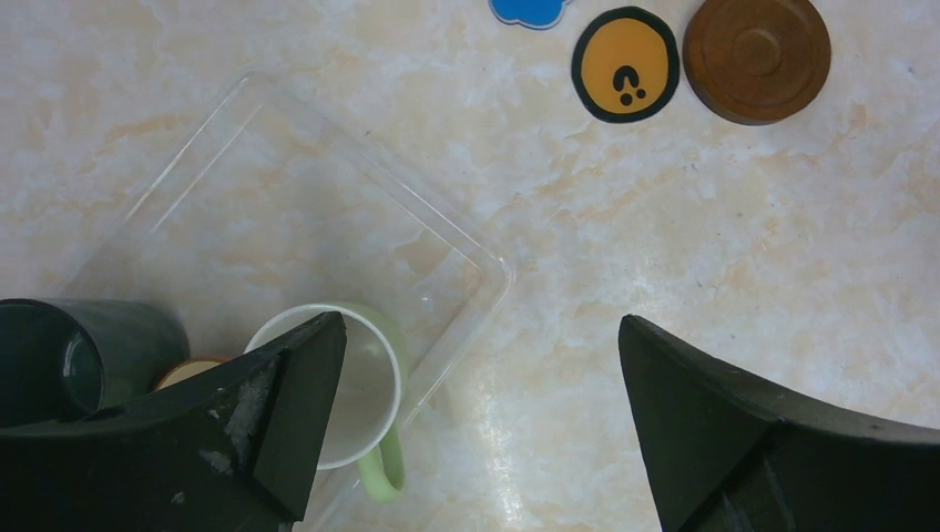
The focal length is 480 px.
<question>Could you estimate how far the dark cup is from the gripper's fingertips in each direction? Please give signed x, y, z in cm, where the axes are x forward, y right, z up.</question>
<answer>(10.0, -20.1, -1.7)</answer>
